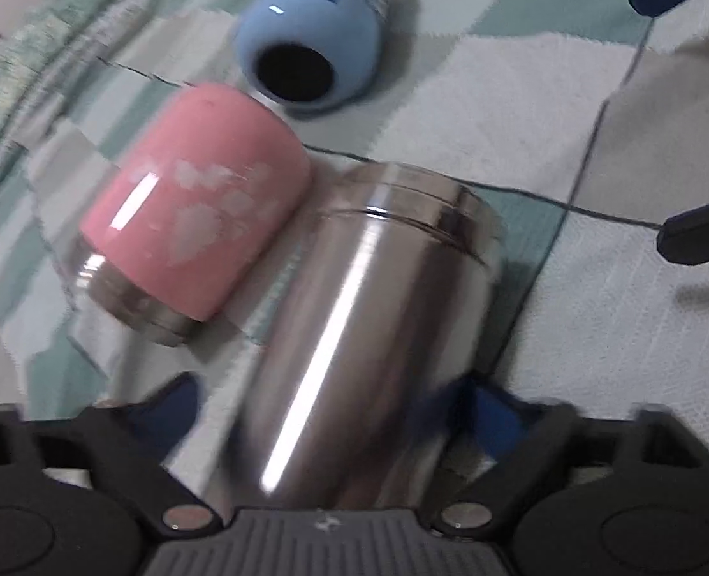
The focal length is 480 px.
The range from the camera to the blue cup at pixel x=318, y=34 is 21.8 centimetres.
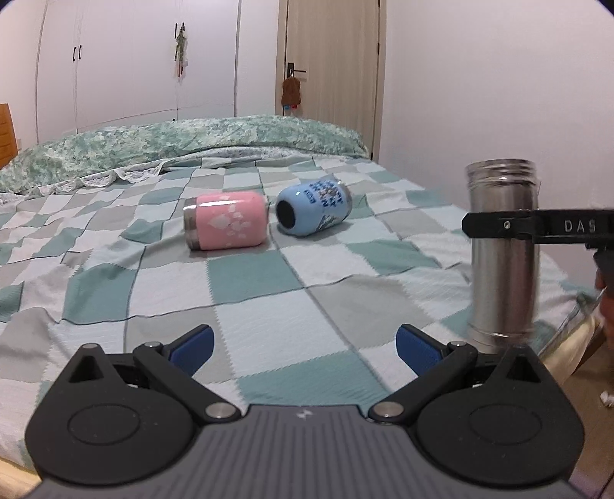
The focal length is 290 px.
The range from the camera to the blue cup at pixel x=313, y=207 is 43.0 centimetres.
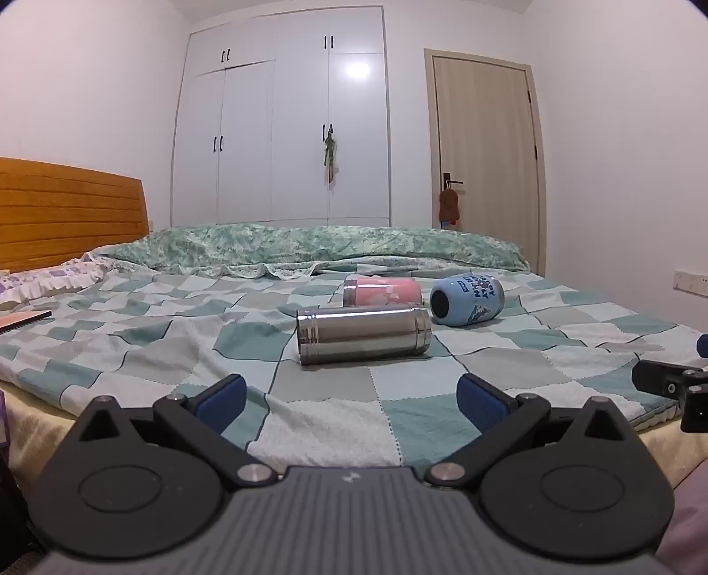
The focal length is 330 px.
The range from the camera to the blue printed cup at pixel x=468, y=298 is 49.8 centimetres.
